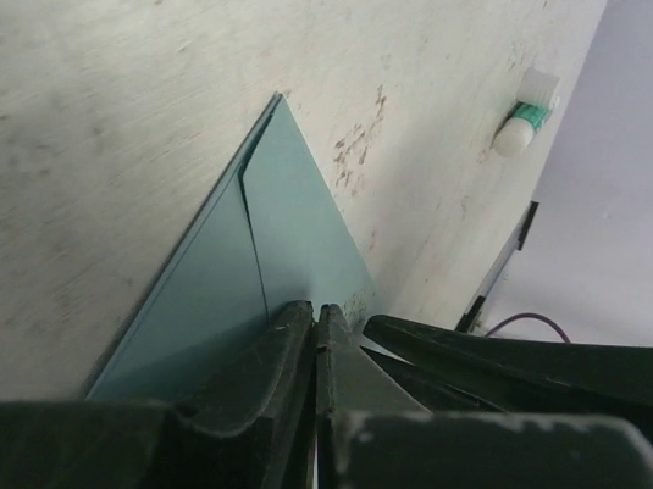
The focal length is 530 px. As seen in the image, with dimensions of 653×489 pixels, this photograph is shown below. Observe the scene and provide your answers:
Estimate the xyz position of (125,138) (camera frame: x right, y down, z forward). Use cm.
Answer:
(-2.8, -1.5, 7.4)

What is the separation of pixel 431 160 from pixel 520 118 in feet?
0.408

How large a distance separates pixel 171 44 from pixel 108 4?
1.2cm

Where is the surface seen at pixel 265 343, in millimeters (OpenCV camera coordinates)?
(-12, 20, 108)

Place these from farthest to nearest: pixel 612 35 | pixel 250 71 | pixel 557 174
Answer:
pixel 557 174 → pixel 612 35 → pixel 250 71

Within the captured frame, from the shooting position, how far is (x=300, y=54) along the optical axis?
0.338 feet

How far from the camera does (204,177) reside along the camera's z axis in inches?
3.66

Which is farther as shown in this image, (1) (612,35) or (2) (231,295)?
(1) (612,35)

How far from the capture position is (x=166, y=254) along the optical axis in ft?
0.305

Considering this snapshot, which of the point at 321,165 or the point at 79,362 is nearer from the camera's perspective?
the point at 79,362

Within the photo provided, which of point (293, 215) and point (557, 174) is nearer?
point (293, 215)

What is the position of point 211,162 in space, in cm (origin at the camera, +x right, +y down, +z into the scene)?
(-2.0, -1.4, 9.3)

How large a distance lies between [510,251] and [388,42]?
0.650m

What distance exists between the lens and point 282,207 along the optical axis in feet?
0.398

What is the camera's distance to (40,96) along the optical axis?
6.1 cm

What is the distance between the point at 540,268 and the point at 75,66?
85.4 cm

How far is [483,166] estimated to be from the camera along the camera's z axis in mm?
313

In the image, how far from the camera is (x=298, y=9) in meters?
0.096

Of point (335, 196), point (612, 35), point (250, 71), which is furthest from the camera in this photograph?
point (612, 35)

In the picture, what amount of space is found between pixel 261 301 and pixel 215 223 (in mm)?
36

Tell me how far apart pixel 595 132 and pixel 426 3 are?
1.995 feet

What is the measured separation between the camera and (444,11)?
0.159 meters

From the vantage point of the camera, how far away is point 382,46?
13.2cm
